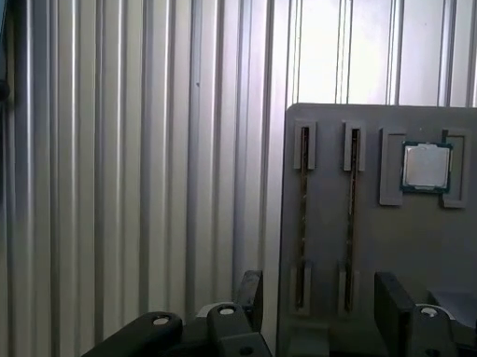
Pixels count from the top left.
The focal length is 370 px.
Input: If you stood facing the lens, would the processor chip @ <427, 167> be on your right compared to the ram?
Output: no
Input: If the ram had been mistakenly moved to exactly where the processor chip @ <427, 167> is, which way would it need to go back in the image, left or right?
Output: left
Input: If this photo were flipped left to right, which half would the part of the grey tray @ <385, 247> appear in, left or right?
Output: left
